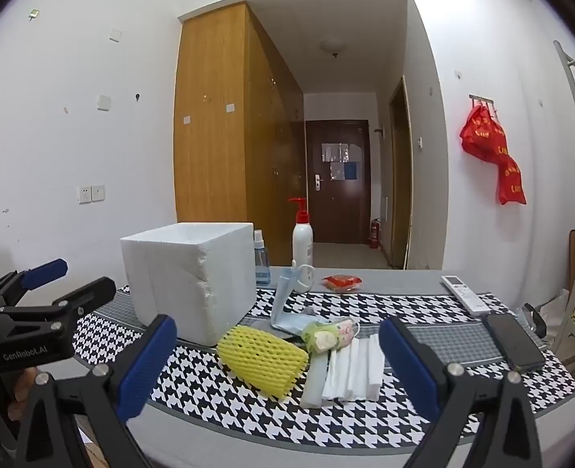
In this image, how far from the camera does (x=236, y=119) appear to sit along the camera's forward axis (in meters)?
1.504

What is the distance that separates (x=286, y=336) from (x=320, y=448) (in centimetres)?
18.9

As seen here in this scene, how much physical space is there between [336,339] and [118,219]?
1390mm

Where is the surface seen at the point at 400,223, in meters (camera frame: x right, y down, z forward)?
(1.343, -0.139, 2.700)

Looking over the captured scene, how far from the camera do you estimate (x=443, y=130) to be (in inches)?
46.38

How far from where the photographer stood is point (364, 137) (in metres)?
3.627

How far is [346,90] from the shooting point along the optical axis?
11.379 feet

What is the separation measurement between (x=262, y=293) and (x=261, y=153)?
5.085ft

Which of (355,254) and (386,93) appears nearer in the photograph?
(386,93)

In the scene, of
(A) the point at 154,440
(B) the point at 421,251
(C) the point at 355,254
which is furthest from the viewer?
(C) the point at 355,254

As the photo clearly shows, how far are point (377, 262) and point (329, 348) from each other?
2.944 meters

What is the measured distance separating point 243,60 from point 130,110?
0.839m

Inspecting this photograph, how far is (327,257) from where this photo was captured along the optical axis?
3.317m

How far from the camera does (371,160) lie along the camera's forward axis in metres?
3.671

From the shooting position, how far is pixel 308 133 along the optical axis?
3.822 meters

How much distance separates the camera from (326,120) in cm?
371.6

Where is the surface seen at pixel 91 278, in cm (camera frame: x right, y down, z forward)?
(-104.0, 22.4, 98.6)

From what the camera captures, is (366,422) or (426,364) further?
(366,422)

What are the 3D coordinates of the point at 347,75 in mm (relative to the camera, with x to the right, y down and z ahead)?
(859, -2238, 2886)

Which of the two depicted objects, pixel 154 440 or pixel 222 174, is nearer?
pixel 154 440

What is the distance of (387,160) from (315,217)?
1535 millimetres

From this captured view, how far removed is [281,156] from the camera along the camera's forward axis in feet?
8.055

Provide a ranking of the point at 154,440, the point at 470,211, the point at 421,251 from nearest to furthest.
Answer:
1. the point at 154,440
2. the point at 470,211
3. the point at 421,251
